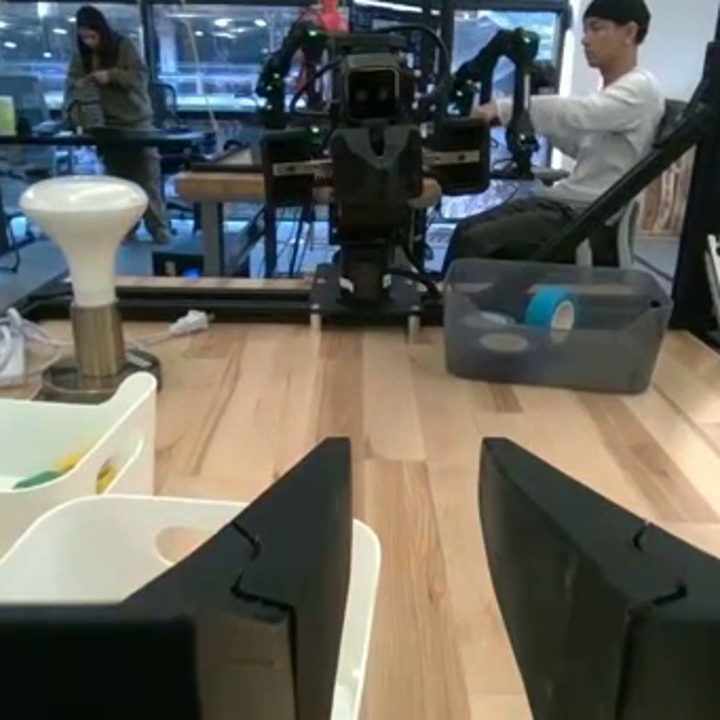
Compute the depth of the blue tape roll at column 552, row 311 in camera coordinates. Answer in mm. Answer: 636 millimetres.
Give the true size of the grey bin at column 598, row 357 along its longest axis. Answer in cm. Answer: 18.5 centimetres.
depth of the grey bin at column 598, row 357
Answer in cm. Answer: 59.1 centimetres.
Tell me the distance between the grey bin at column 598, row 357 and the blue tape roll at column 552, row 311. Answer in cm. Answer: 6.8 centimetres.
